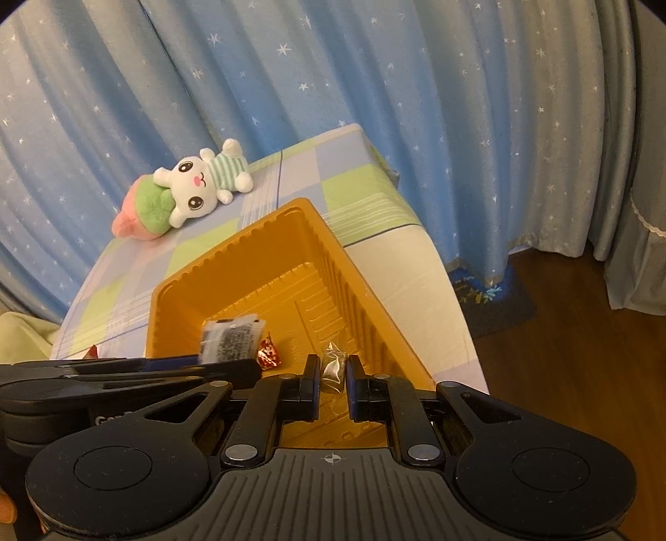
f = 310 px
Between the spot at (428, 487) and the spot at (371, 70), which is further from where the shot was taken?
[1] the spot at (371, 70)
[2] the spot at (428, 487)

[1] the spot at (371, 70)

Let me know the depth of the spot at (265, 33).
[1] 49.1 centimeters
[2] 28.2 centimeters

[1] 49.1 centimeters

If you measured straight from the spot at (371, 70) to the spot at (179, 341) with a ruler, what would you get?
[1] 136.2 centimeters
[2] 71.1 centimeters

[2] 71.1 centimeters

Find the distance between the spot at (306, 253) and the camera.
[1] 21.9 centimeters
[2] 35.0 centimeters

[2] 35.0 centimeters

Quick one: depth of the spot at (179, 341)?
[1] 51.6 centimeters
[2] 30.4 centimeters

[2] 30.4 centimeters

How far back from the lens is the spot at (328, 76)?
[1] 28.3 centimeters
[2] 56.4 centimeters

[2] 56.4 centimeters

Please verify whether the lens is less than 22 centimeters from the spot at (207, 161).
[1] No
[2] Yes

[1] No

